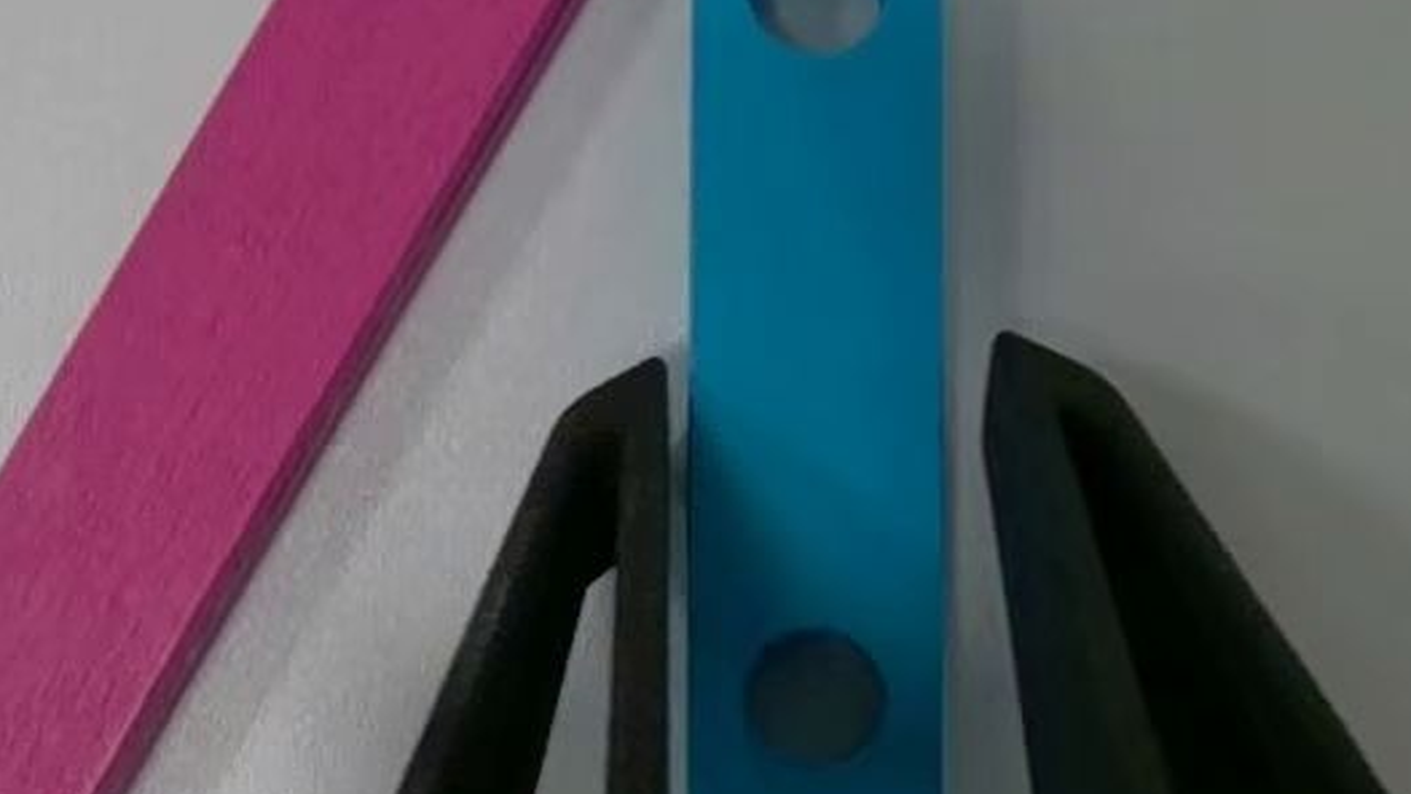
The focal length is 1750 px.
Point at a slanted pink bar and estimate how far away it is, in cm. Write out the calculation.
Pixel: (173, 438)
Endpoints: (52, 384), (280, 516)
Span in the image = √((280 − 52)² + (516 − 384)²) = 263 px
Actual span ≈ 1.9 cm
Depth = focal length × actual span / span in the image = 1750 × 1.9 / 263 = 12.6 cm
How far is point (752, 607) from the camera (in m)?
0.12
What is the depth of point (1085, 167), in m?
0.13
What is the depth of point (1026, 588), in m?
0.11
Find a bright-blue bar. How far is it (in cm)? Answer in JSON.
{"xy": [814, 199], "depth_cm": 12.3}
